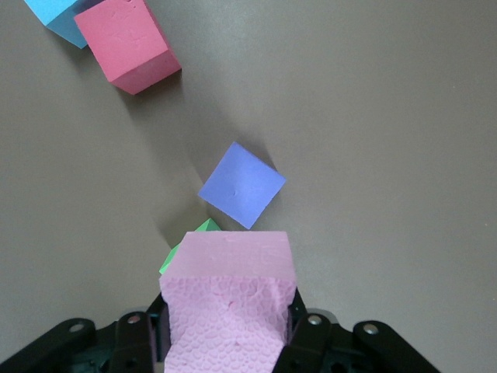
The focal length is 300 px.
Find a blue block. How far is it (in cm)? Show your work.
Position in the image: (242, 186)
Endpoints: (215, 168), (267, 204)
Size in the image = √((267 − 215)² + (204 − 168)²) = 63 px
True size ≈ 5.8 cm
Depth = focal length × true size ÷ size in the image = 300 × 5.8 ÷ 63 = 27.6 cm
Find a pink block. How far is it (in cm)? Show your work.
Position in the image: (125, 36)
Endpoints: (97, 59), (158, 25)
Size in the image = √((158 − 97)² + (59 − 25)²) = 70 px
True size ≈ 6.0 cm
Depth = focal length × true size ÷ size in the image = 300 × 6.0 ÷ 70 = 25.7 cm
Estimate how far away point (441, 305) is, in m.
0.374
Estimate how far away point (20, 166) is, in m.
0.324
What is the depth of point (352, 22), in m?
0.318
